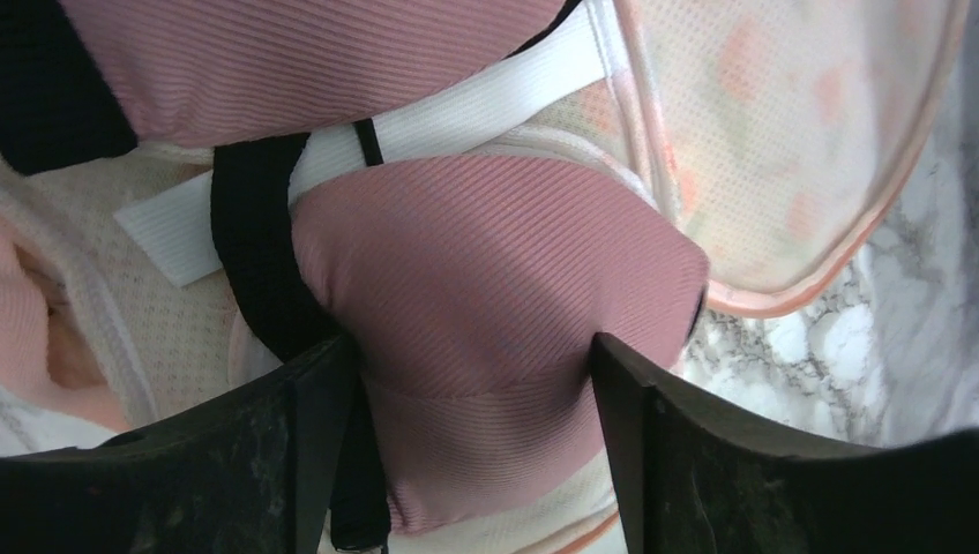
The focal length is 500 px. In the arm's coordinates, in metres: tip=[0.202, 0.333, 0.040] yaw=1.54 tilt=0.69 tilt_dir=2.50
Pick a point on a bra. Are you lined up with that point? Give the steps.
Bra: pixel (497, 289)
Going straight down, the gripper lands at: (470, 342)
Error right in the picture ≈ 0.001 m
Error up in the picture ≈ 0.022 m
Picture right, in the arm's axes = (cos(yaw), sin(yaw)) = (cos(1.54), sin(1.54)) = (0.031, 1.000)
Picture up, in the arm's axes = (-sin(yaw), cos(yaw)) = (-1.000, 0.031)
Move = error right × picture right + error up × picture up = 0.001 × (0.031, 1.000) + 0.022 × (-1.000, 0.031) = (-0.022, 0.002) m
Goal = tip + move = (0.202, 0.333) + (-0.022, 0.002) = (0.180, 0.335) m
Length of the move = √((-0.022)² + 0.002²) = 0.022 m
Lined up (within 0.02 m)? 0.022 ≥ 0.02, so no
